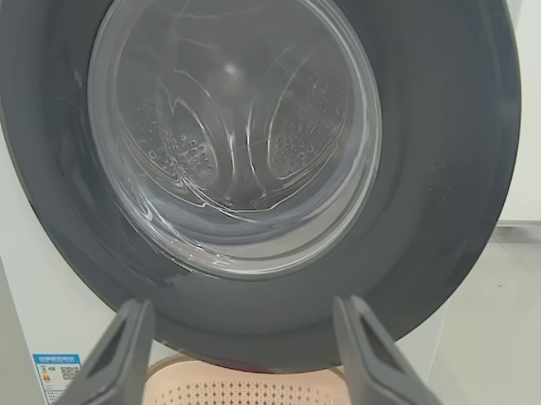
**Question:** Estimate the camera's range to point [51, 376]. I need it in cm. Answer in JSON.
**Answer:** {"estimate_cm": 59.9}

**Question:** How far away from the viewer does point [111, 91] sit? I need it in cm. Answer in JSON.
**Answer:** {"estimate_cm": 50.8}

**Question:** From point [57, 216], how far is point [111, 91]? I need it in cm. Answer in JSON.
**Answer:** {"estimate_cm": 14.9}

